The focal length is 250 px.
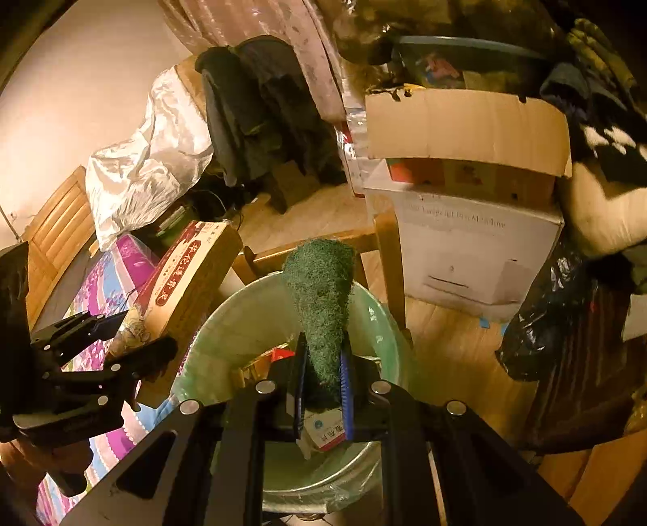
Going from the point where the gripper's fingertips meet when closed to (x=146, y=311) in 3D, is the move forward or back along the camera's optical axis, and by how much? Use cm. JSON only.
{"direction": "forward", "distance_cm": 2.8}

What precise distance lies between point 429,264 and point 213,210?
136.4 cm

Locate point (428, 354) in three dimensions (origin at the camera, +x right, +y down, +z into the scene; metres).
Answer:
(0.332, 0.247, 0.706)

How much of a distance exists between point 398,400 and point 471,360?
2.478 feet

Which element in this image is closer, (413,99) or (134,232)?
(413,99)

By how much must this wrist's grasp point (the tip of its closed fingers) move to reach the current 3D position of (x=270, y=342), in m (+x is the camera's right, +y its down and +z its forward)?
(-0.079, 0.062, 0.227)

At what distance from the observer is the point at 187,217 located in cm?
129.2

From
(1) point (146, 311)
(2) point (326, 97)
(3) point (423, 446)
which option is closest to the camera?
(3) point (423, 446)

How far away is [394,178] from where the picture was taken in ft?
1.839

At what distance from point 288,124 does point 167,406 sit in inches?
44.98

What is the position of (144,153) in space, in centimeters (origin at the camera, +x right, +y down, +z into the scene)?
(-112.9, -77.1, 113.2)

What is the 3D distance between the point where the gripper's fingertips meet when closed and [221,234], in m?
0.122

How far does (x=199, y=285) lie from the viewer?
174mm

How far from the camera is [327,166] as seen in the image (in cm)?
144.4

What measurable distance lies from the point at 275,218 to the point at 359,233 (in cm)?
120.4

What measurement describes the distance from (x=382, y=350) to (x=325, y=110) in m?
1.087

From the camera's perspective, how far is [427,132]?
0.350 meters

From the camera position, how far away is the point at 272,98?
87.9 cm

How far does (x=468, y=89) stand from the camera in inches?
10.89

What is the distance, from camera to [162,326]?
0.482ft

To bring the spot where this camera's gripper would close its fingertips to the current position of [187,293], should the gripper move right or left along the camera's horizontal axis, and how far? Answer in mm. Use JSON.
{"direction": "left", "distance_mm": 101}

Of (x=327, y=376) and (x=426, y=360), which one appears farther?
(x=426, y=360)

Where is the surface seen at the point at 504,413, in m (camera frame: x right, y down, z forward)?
(0.529, 0.403, 0.499)

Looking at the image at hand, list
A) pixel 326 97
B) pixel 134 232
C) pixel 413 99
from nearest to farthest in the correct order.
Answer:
1. pixel 413 99
2. pixel 326 97
3. pixel 134 232

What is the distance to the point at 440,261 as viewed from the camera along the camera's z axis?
2.066ft

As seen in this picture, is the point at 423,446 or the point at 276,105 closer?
the point at 423,446

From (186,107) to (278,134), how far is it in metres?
0.726
